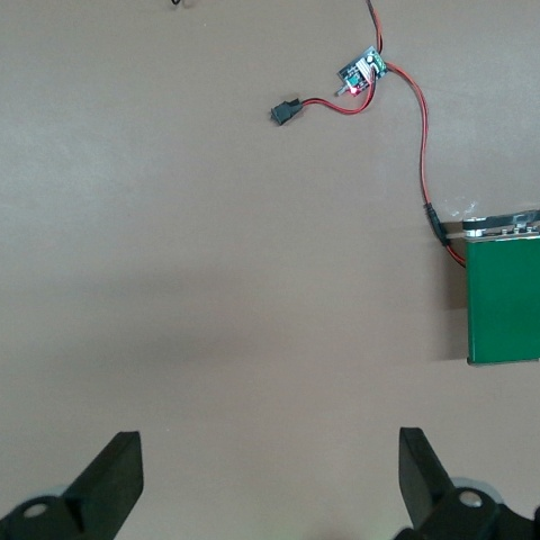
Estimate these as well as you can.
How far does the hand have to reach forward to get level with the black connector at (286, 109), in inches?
15.0
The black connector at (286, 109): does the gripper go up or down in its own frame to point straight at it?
up
